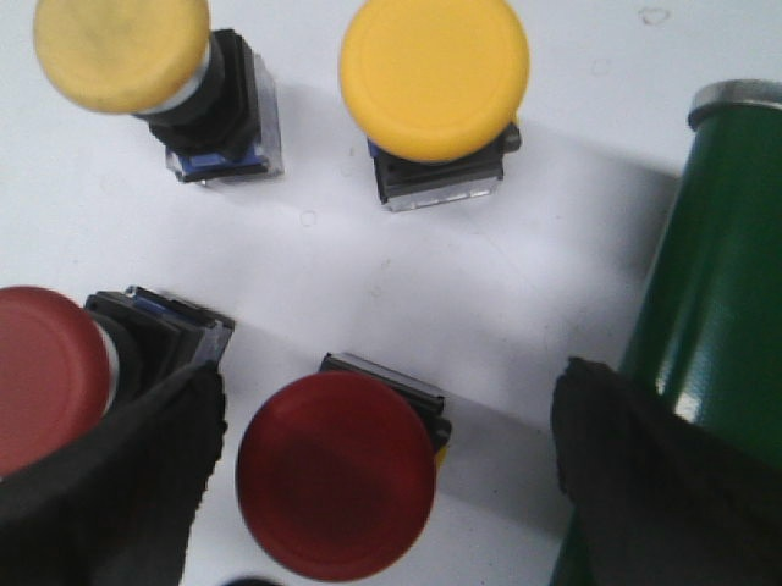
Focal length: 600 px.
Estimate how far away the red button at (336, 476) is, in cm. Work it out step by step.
Real size: about 3.8 cm
Edges: (237, 476), (434, 476)
Size in the image = 434 - 237 = 197 px
Distance = focal length * real size / size in the image = 600 * 3.8 / 197 = 11.6 cm
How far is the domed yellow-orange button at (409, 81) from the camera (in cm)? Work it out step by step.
Real size: about 3.7 cm
Edges: (341, 81), (527, 81)
Size in the image = 527 - 341 = 186 px
Distance = focal length * real size / size in the image = 600 * 3.7 / 186 = 11.9 cm
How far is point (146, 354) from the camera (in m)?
0.15
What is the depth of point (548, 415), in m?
0.18
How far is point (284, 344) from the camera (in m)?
0.19
